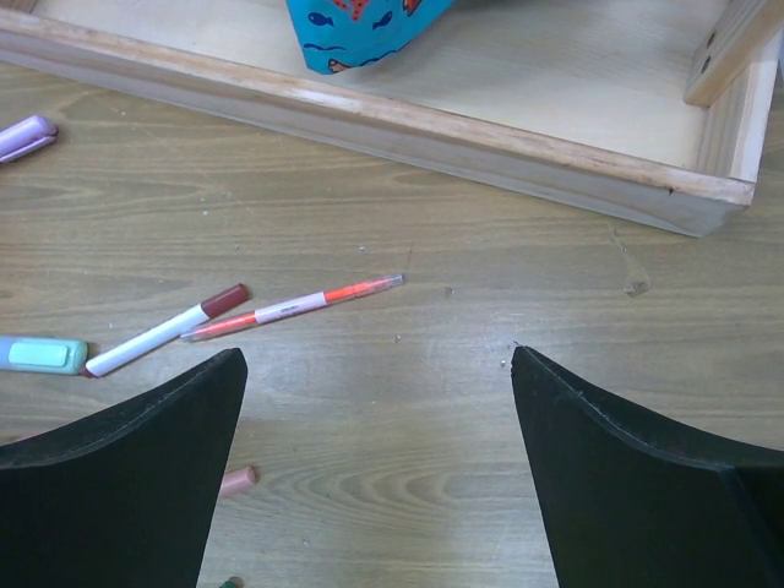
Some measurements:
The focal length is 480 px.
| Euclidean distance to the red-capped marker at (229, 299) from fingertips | 211 mm |
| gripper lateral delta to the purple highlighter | 268 mm left |
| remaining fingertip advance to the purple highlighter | 244 mm |
